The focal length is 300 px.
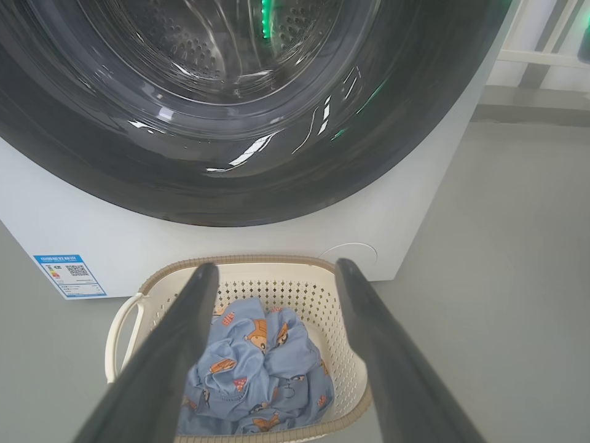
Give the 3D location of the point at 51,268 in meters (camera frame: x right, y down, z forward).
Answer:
(-0.355, 0.069, 0.427)

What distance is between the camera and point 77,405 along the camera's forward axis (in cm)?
39.2

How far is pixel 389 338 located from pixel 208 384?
1.082 ft

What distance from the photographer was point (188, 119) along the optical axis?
0.322 metres

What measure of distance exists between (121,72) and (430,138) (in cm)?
34.7

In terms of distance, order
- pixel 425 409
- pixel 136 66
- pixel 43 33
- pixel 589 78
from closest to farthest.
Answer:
pixel 425 409, pixel 43 33, pixel 136 66, pixel 589 78

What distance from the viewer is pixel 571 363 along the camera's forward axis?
1.590ft

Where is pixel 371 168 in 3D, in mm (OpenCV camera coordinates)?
(80, -54, 322)

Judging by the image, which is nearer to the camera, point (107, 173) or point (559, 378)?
point (107, 173)

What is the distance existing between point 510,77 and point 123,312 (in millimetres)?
1646

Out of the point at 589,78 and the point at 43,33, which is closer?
the point at 43,33

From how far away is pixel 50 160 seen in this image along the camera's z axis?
28.5cm

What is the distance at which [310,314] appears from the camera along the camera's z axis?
48.4 centimetres

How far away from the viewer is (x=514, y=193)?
819 millimetres

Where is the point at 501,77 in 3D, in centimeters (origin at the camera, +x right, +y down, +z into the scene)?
(87.8, -61.1, 128.7)

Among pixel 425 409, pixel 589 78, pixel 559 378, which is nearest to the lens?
pixel 425 409

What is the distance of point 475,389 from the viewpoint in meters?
0.448

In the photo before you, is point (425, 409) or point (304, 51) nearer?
point (425, 409)

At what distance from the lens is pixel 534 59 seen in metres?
1.120

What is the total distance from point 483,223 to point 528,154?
1.505ft

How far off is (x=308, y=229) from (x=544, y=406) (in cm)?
42.3

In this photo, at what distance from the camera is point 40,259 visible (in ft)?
1.353

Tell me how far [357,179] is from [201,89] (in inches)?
7.75
